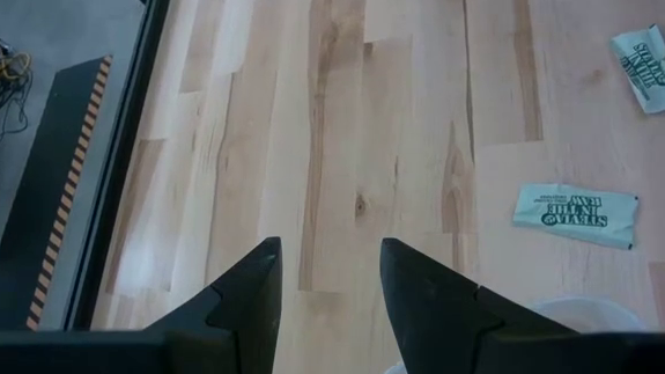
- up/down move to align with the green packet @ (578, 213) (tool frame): Down: 36 mm
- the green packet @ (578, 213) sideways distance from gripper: Right: 161 mm
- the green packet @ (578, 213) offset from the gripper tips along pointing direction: 113 mm
